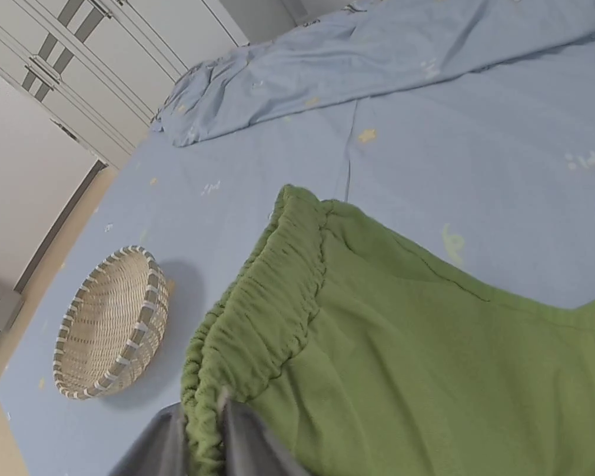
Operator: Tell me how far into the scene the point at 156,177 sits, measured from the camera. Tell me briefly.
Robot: Depth: 808 millimeters.
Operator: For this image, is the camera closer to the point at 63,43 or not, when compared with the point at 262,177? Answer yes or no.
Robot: no
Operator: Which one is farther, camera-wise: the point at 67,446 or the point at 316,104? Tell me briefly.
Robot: It's the point at 316,104.
